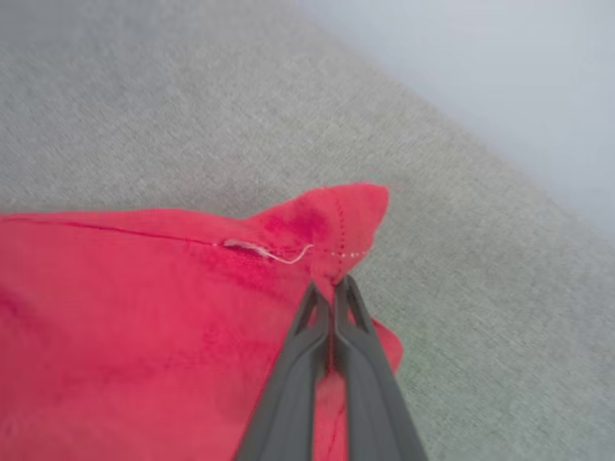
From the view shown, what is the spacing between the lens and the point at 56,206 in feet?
0.661

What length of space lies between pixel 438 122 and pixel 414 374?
0.492 ft

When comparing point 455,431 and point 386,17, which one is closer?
point 455,431

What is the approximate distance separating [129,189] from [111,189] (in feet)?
0.037

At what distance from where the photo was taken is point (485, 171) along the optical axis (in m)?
0.187

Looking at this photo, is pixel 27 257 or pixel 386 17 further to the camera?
pixel 386 17

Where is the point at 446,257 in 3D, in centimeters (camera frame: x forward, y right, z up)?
(18.8, 8.5, -1.7)

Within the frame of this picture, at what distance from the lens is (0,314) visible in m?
0.174

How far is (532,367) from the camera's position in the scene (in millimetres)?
175

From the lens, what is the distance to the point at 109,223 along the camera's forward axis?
7.70 inches

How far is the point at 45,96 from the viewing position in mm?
220

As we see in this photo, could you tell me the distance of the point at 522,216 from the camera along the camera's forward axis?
0.614ft

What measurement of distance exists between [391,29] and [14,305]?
356 mm

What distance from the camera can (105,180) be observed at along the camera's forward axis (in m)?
0.203

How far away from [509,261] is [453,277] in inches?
1.47

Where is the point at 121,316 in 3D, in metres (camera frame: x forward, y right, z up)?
(0.180, -0.103, -0.048)

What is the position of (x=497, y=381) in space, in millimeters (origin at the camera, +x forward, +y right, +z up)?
(172, 107, -86)

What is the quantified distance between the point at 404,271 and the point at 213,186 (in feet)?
0.418

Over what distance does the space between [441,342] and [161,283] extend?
163mm

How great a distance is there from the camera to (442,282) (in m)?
0.185

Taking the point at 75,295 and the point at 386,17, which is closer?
the point at 75,295
